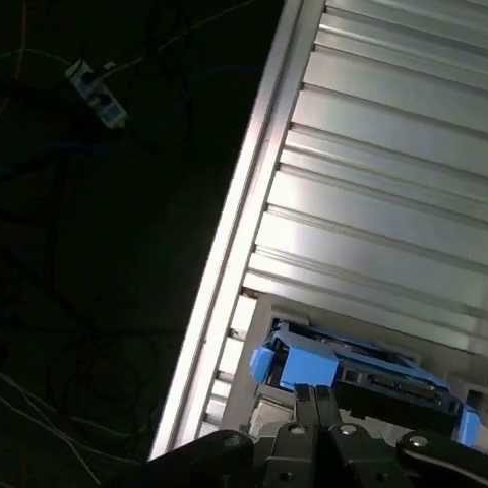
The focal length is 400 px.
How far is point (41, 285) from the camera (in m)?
1.19
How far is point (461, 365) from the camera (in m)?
0.35
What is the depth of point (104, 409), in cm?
119.6
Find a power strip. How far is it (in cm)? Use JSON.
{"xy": [80, 75], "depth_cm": 122.2}
